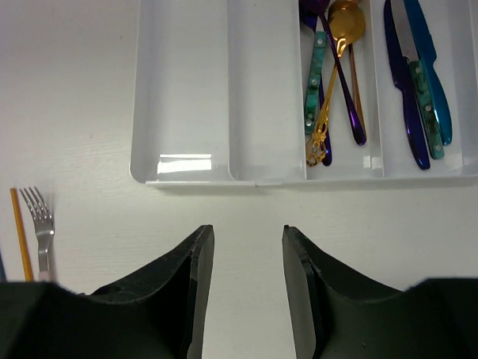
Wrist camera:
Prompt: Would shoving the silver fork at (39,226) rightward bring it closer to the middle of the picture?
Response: yes

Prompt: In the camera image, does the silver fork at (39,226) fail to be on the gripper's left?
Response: no

